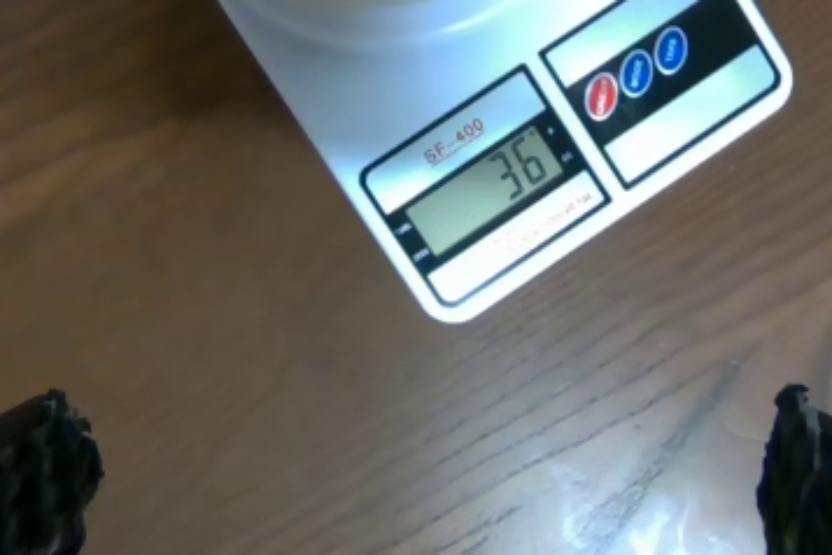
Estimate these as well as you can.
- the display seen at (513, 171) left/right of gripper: Right.
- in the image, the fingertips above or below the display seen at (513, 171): Below.
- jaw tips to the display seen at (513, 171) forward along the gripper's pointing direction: 15.9cm.
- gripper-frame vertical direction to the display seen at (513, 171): Down.
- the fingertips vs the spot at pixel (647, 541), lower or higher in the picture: Higher.
